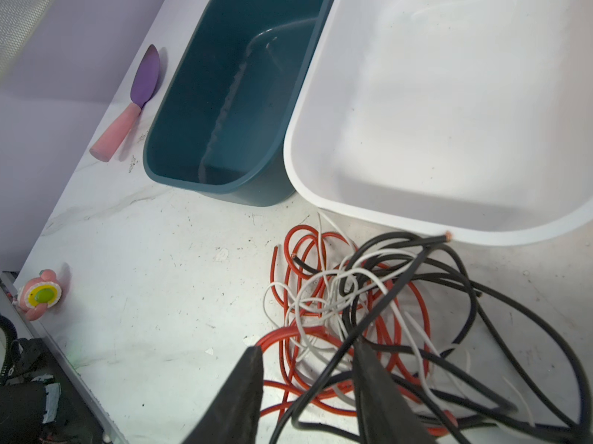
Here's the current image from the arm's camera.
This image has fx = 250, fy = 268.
I'm wondering how far the spot at pixel (294, 242) is from the spot at pixel (125, 87). Measure in centimetres.
48.3
I'm wondering how far the spot at pixel (257, 244) is from the spot at pixel (181, 376). Measure in centimetres.
12.8
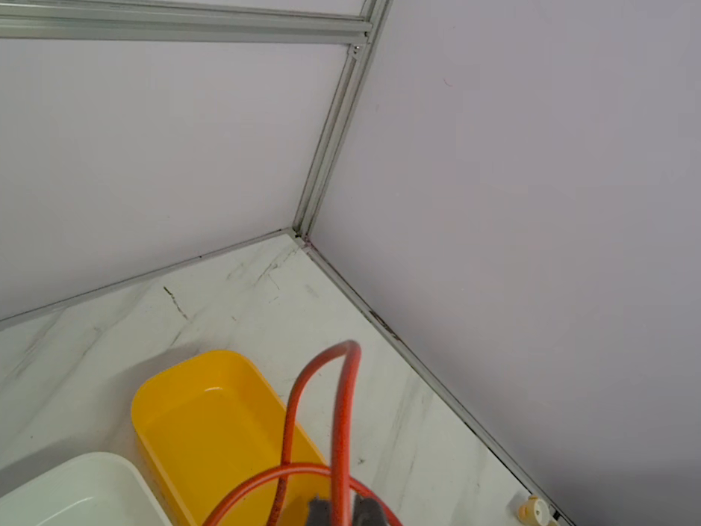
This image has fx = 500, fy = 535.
I'm wondering how far the spot at pixel (67, 400) is from the spot at pixel (275, 347). Measure in centimetres.
28.6
I'm wondering how far the spot at pixel (228, 473) is from the spot at pixel (463, 360). Measure in centimetres.
43.2
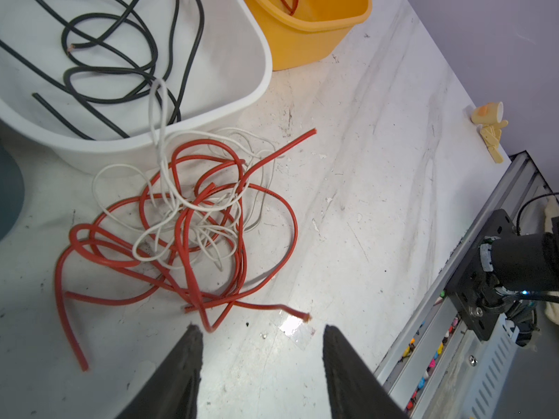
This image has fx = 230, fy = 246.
I'm wondering how far the spot at pixel (309, 386) is from the spot at pixel (275, 323). Measure in centimetres.
5.3
I'm wondering how far the spot at pixel (122, 26) is from the spot at pixel (254, 404). Measure in centimetres.
30.2
